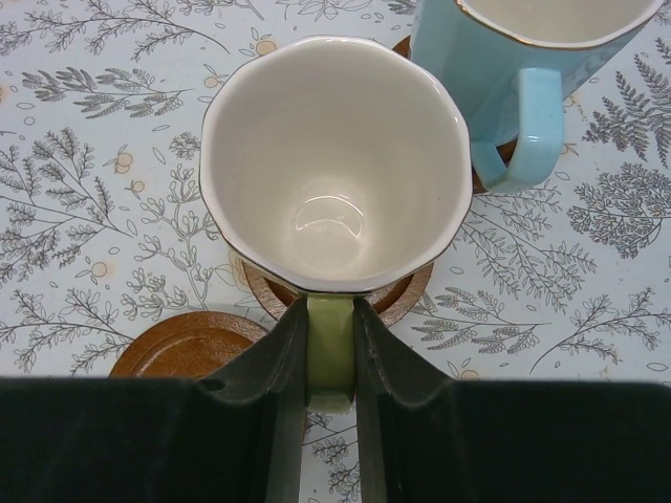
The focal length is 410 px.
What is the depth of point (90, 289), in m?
0.239
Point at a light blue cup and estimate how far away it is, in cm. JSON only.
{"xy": [509, 58], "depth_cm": 14.1}
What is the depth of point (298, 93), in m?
0.137
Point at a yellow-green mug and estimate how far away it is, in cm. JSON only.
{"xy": [337, 186], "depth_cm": 17.1}
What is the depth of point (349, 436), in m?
0.223
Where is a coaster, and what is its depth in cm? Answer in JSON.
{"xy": [392, 301], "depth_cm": 22.6}
